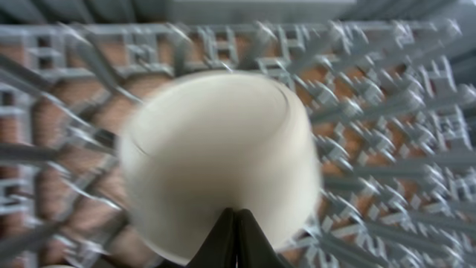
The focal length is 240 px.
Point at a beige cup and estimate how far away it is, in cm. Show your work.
Pixel: (217, 151)
Opposite edges: (126, 181), (313, 145)
Apparent size = √((313 - 126)² + (181 - 145)²) = 190 px
Physical size ≈ 9.5 cm
Depth = focal length × physical size / apparent size = 240 × 9.5 / 190 = 12.0 cm
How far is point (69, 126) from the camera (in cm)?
17.3
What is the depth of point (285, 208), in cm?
11.2
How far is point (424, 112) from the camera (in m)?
0.260
